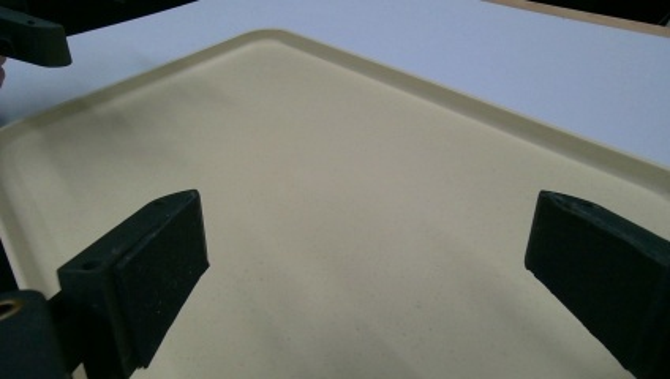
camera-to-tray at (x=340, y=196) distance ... 20 centimeters.
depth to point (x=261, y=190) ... 20 centimeters.
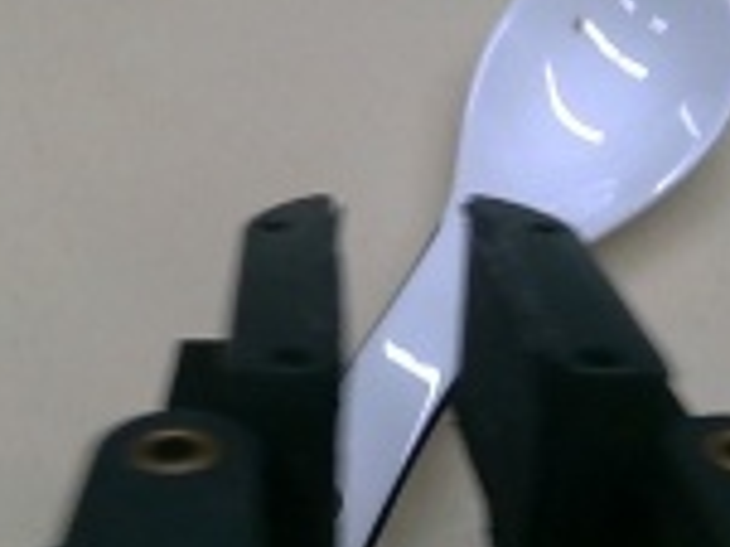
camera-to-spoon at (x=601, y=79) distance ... 18 centimeters.
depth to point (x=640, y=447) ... 8 centimeters.
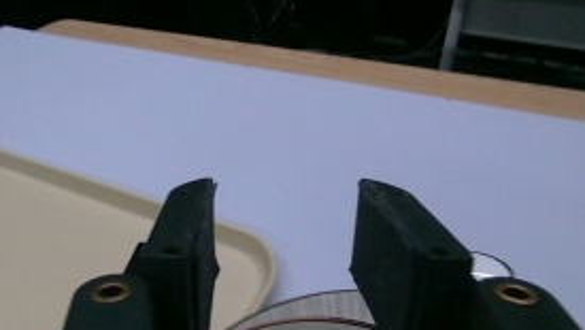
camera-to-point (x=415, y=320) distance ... 8 centimeters.
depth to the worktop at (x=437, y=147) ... 36 centimeters.
